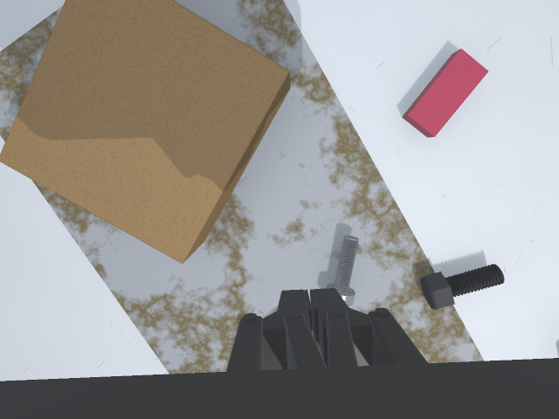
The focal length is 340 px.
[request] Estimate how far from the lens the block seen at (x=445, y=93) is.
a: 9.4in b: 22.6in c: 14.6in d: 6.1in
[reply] a
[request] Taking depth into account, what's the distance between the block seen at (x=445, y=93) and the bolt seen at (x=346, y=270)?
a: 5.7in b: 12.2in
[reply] a
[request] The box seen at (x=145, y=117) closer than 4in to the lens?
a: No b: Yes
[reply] a
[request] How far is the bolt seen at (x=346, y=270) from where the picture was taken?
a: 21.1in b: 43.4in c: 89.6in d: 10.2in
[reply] d
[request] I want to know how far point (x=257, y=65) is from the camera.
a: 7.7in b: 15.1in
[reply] a
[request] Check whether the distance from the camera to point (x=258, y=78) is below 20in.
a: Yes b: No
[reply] a
